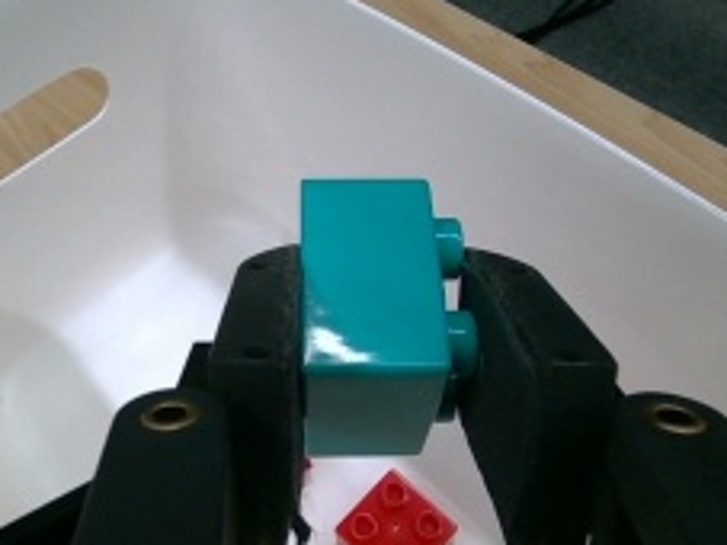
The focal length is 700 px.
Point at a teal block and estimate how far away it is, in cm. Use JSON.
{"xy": [389, 341], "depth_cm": 9.5}
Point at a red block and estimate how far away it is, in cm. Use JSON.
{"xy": [395, 533], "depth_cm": 24.4}
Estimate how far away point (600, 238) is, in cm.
19.0
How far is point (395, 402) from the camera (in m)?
0.10
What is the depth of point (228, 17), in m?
0.26
